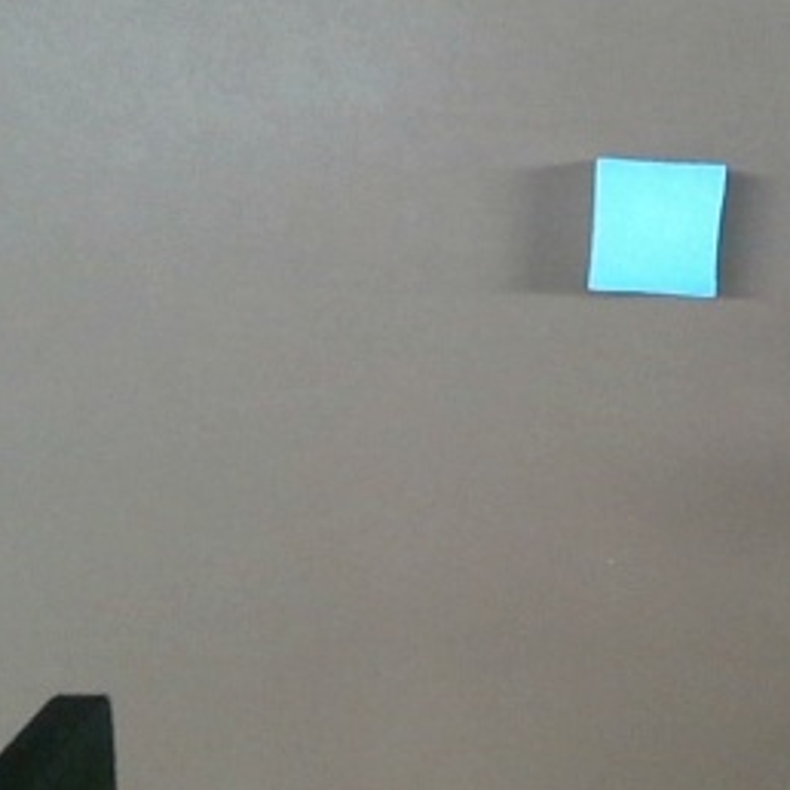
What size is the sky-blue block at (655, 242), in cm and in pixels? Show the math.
Physical span ≈ 5.9 cm
Edges: (653, 291), (660, 163)
Apparent span = √((660 - 653)² + (291 - 163)²) = 128 px
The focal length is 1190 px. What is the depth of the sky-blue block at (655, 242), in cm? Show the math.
Distance from the camera = focal length × physical span / apparent span = 1190 × 5.9 / 128 = 54.9 cm
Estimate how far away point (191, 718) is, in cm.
64.8
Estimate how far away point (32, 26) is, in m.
0.606
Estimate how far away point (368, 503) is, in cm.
63.0
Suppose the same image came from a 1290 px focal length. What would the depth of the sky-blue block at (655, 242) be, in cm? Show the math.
Distance from the camera = focal length × physical span / apparent span = 1290 × 5.9 / 128 = 59.5 cm
